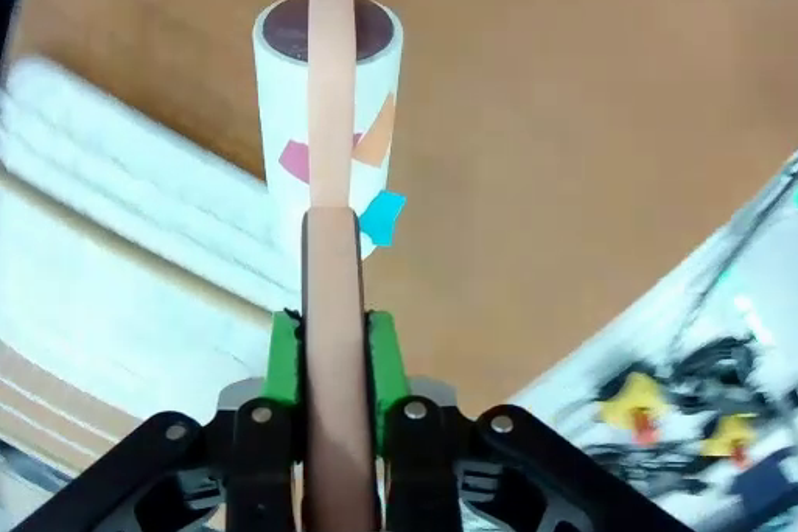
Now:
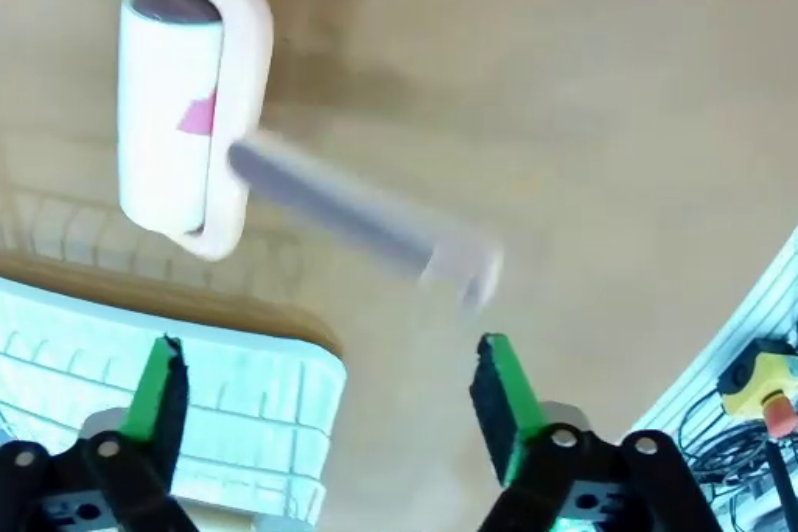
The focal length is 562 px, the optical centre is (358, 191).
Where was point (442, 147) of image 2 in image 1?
[496, 108]
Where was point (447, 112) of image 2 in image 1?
[510, 87]
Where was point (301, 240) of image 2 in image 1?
hidden
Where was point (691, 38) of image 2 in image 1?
[668, 95]
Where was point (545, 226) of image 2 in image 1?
[534, 189]
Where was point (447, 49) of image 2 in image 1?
[529, 46]
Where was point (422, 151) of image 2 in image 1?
[482, 107]
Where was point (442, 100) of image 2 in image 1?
[511, 77]
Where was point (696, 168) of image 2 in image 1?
[642, 183]
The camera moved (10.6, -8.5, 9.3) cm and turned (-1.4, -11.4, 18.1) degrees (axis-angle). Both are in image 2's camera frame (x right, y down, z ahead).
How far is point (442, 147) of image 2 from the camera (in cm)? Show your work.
In image 1: (496, 108)
Lens distortion: small
Corrected for the turn = (496, 108) rotated by (1.4, 11.4, -18.1) degrees = (583, 28)
Parallax in x = 583 − 442 = 141 px
Pixels from centre = 583 − 358 = 225 px
Depth = (focal length × move right − pixels from centre × move ahead) / parallax = (562 × 10.6 − 225 × 9.3) / 141 = (5957.2 − 2092.5) / 141 = 3864.7 / 141 = 27.4 cm
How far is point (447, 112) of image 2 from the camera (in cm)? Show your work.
In image 1: (510, 87)
Lens distortion: small
Corrected for the turn = (510, 87) rotated by (1.4, 11.4, -18.1) degrees = (591, 1)
Parallax in x = 591 − 447 = 144 px
Pixels from centre = 591 − 358 = 233 px
Depth = (focal length × move right − pixels from centre × move ahead) / parallax = (562 × 10.6 − 233 × 9.3) / 144 = (5957.2 − 2166.9) / 144 = 3790.3 / 144 = 26.3 cm
